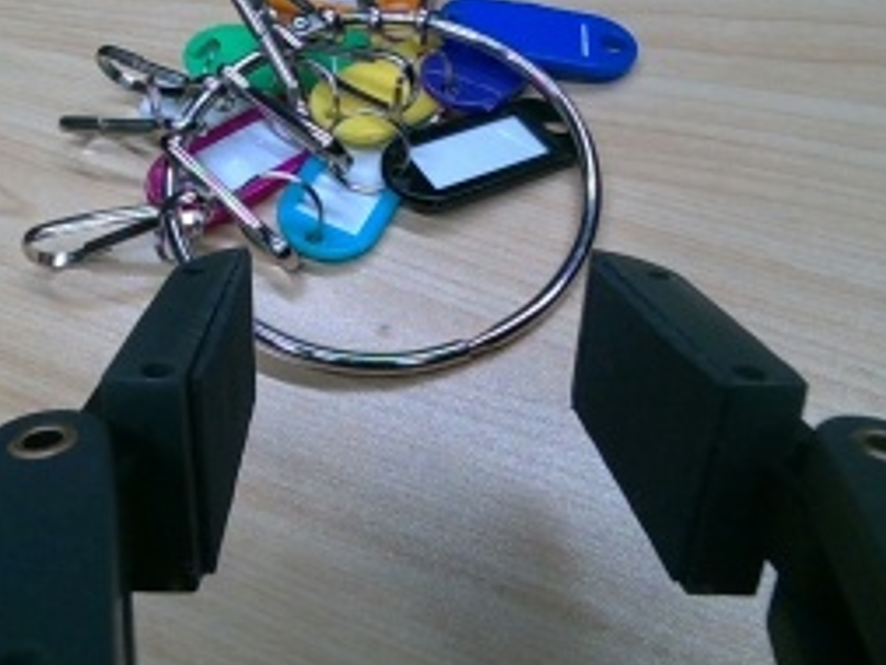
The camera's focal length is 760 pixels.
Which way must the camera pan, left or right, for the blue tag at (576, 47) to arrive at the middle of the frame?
right
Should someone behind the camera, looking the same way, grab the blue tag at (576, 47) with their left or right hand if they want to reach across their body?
left
